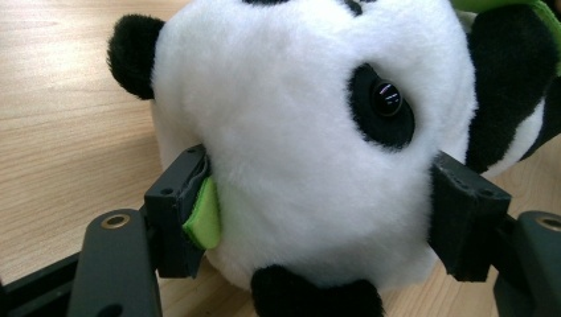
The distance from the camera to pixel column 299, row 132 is 8 centimetres.
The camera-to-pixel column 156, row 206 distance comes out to 7 centimetres.
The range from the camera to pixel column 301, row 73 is 8 centimetres.
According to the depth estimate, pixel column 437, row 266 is 16 centimetres from the camera.
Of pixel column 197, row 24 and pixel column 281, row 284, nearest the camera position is pixel column 281, row 284.
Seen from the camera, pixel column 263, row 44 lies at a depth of 9 centimetres.
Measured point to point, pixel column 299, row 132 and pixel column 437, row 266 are 13 centimetres apart.
